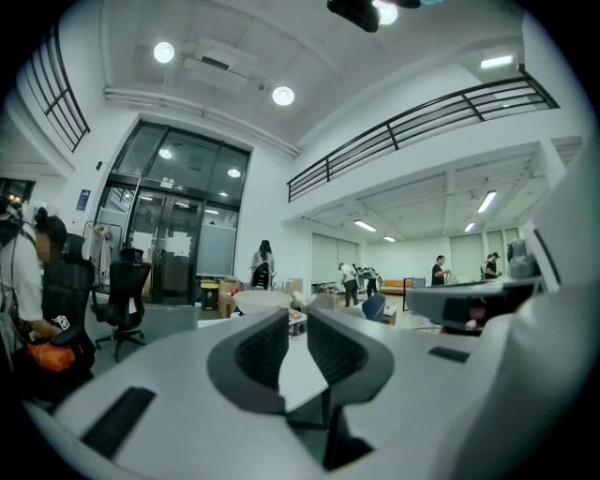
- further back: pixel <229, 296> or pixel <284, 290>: pixel <284, 290>
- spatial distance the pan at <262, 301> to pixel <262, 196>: 3.3 m
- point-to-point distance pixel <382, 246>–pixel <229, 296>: 6.3 m
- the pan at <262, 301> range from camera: 0.8 m
